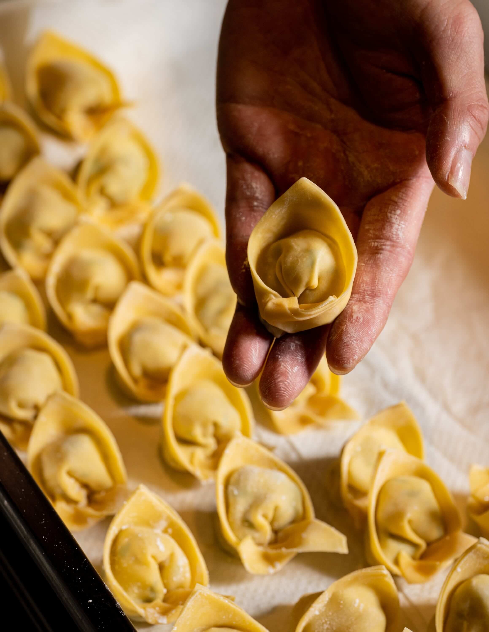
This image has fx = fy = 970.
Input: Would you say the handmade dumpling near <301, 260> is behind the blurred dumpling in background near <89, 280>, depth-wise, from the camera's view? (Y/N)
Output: N
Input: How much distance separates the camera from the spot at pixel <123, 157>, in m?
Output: 0.42 metres
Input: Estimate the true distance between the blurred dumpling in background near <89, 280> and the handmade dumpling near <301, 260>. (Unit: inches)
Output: 5 inches
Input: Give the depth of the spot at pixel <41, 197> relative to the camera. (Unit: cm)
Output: 40 centimetres
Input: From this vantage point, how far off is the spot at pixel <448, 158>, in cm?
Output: 26 centimetres
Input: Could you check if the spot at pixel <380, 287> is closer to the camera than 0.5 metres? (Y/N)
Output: Y
